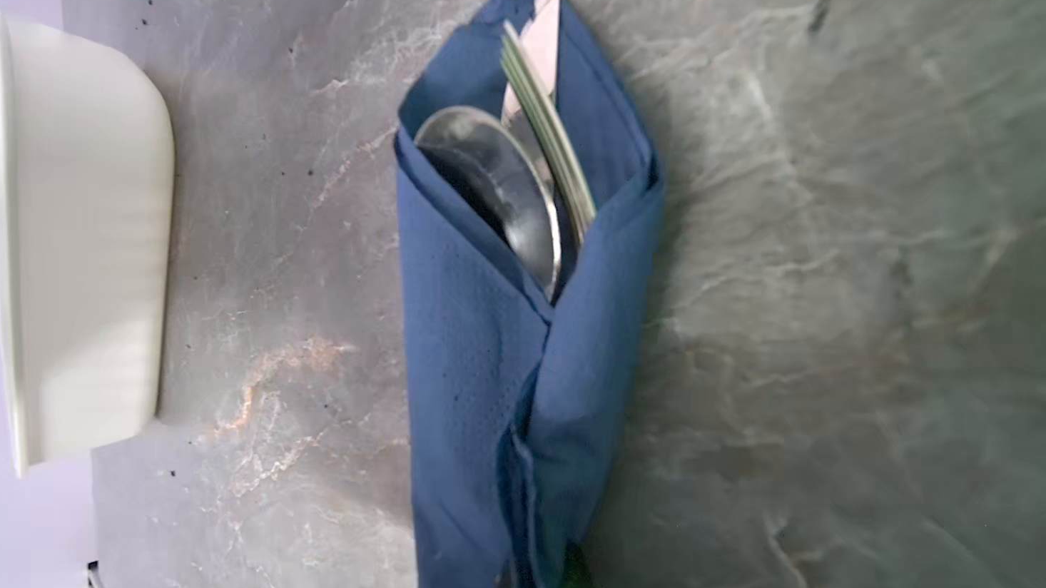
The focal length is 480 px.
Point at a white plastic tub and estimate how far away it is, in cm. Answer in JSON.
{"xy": [78, 126], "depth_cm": 22.9}
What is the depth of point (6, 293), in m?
0.230
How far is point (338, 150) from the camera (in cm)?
15.6
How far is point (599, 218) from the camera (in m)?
0.083
